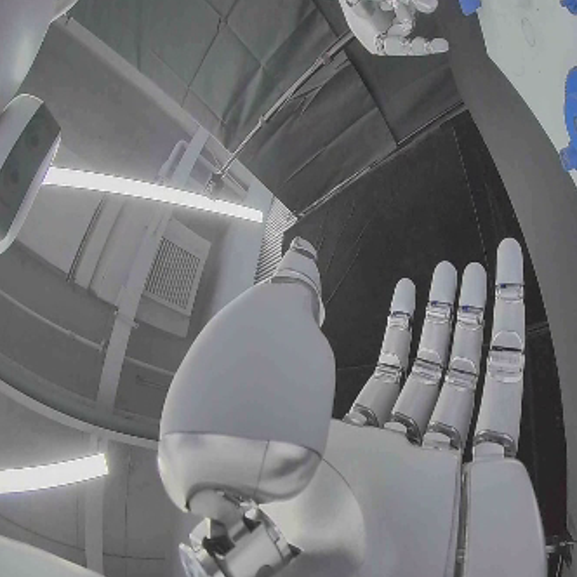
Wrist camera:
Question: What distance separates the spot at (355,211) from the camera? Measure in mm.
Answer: 1061 millimetres

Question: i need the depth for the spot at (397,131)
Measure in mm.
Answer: 993 millimetres

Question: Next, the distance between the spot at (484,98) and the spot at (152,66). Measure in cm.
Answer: 139.0 centimetres

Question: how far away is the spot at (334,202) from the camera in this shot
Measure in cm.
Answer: 120.4 centimetres

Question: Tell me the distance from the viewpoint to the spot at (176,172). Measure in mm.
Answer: 2210 millimetres

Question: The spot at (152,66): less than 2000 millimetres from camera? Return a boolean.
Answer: True

